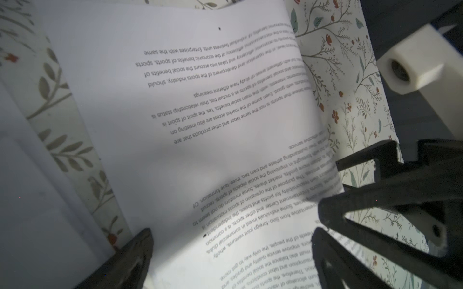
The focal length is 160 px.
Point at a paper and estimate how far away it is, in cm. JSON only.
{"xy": [190, 86], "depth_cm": 11.9}
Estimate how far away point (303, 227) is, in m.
0.144
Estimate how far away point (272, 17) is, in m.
0.154
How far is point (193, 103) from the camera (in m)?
0.119
